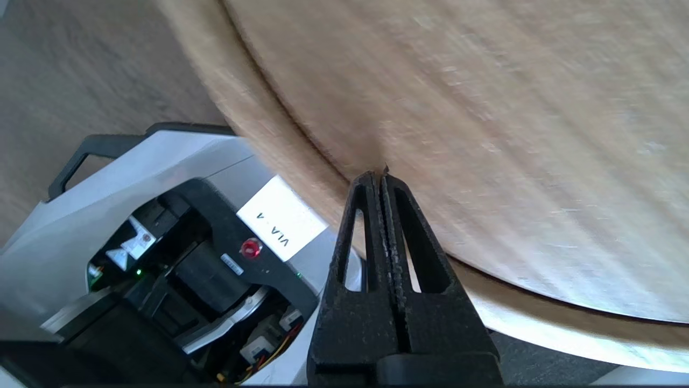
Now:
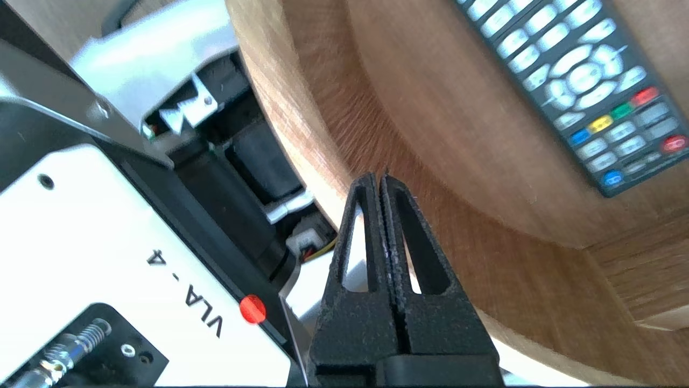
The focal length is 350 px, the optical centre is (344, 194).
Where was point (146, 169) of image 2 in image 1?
[33, 353]
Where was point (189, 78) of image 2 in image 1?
[127, 222]
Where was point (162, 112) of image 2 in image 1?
[109, 252]
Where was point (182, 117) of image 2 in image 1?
[126, 253]
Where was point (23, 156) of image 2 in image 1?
out of view
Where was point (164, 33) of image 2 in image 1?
[97, 192]
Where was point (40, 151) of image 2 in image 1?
out of view
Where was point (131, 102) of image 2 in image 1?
[76, 251]
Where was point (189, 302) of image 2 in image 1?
out of view
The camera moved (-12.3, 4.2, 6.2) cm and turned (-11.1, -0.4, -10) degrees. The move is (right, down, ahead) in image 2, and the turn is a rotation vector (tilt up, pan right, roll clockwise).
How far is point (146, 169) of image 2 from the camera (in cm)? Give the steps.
Same point in image 1: (33, 353)
Lens distortion: small
With the camera's turn undone = (33, 353) rotated by (11.1, 0.4, 10) degrees = (37, 225)
Shift in x = 37 - 146 = -109 px
Pixels from centre = 37 - 344 = -307 px
Depth = (focal length × move right - pixels from centre × move ahead) / shift = (350 × (-12.3) - (-307) × 6.2) / (-109) = (-4305 - (-1903.4)) / (-109) = -2401.6 / (-109) = 22.0 cm
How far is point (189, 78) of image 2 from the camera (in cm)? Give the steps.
Same point in image 1: (127, 222)
Lens distortion: small
With the camera's turn undone = (127, 222) rotated by (11.1, 0.4, 10) degrees = (132, 116)
Shift in x = 132 - 189 = -57 px
Pixels from centre = 132 - 344 = -212 px
Depth = (focal length × move right - pixels from centre × move ahead) / shift = (350 × (-12.3) - (-212) × 6.2) / (-57) = (-4305 - (-1314.4)) / (-57) = -2990.6 / (-57) = 52.5 cm
